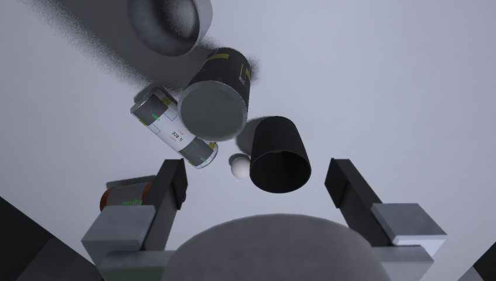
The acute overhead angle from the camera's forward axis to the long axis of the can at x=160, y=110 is 40°.
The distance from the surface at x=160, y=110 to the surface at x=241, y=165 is 15 centimeters.
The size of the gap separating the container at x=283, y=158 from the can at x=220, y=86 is 5 centimeters.
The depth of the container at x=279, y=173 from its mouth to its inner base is 8 centimeters.
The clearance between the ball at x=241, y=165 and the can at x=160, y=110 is 4 centimeters.
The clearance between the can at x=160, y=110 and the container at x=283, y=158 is 6 centimeters.
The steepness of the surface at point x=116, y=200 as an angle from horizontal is 57°.
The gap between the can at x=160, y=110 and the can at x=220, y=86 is 5 centimeters.
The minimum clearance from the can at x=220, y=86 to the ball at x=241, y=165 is 11 centimeters.
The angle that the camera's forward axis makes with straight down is 37°.
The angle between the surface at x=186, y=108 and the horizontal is 0°.
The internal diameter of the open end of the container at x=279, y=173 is 8 centimeters.
